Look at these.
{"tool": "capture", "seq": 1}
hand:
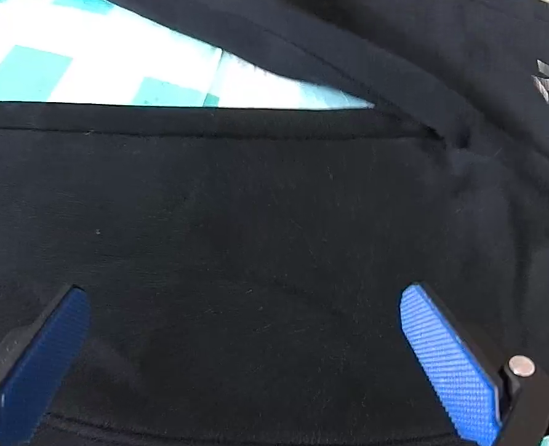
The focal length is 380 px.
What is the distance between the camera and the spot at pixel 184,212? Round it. about 8 in
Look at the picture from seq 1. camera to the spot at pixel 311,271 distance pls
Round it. about 9 in
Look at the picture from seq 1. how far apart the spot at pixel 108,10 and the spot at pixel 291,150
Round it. about 8 in
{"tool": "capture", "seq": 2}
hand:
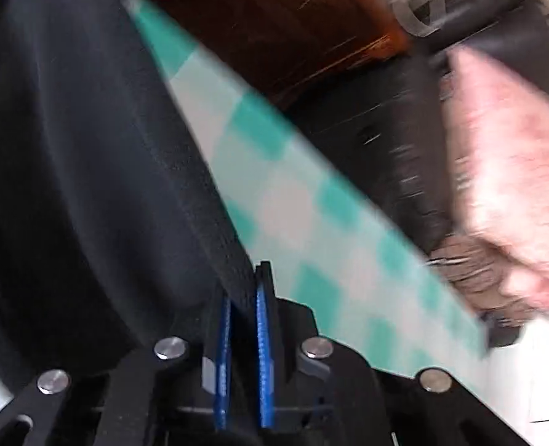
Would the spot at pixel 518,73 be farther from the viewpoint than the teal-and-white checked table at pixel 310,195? yes
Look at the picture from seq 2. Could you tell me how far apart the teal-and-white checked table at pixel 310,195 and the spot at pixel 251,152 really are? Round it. about 3 in
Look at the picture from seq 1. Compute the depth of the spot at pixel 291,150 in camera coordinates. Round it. about 10 in
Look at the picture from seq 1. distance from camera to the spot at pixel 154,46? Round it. about 10 in
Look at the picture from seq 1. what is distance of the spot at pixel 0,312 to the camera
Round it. about 6 in
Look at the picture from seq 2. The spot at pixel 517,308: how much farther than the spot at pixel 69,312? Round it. about 29 in
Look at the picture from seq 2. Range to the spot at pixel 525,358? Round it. about 40 in
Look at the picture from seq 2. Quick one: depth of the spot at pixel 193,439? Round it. about 6 in
